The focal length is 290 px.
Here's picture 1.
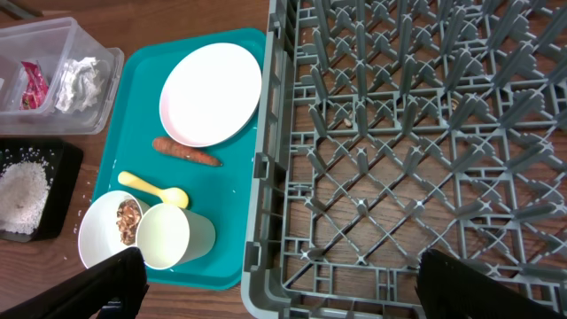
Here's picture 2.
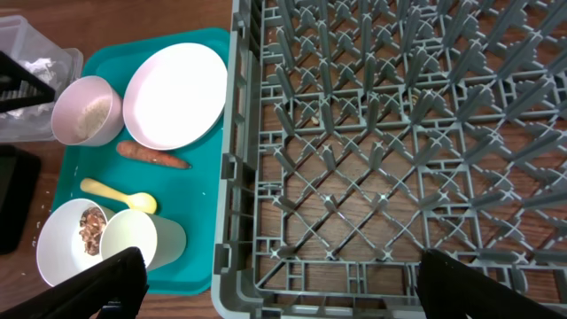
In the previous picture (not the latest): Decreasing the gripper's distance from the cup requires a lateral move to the left.
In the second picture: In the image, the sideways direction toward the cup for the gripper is left.
